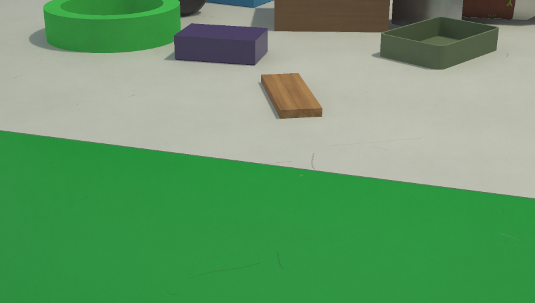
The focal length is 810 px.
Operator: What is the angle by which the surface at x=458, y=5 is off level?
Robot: 90 degrees
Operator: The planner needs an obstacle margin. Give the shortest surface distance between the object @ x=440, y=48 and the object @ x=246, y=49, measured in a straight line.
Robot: 7.8 centimeters
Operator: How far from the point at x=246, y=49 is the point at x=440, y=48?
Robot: 12.6 centimeters
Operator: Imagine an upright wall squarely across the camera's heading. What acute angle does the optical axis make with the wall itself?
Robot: 68 degrees
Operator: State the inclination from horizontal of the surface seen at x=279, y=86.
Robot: 0 degrees
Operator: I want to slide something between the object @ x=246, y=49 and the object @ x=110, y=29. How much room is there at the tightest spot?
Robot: 2.0 centimeters
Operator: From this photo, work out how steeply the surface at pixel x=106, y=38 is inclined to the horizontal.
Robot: 90 degrees
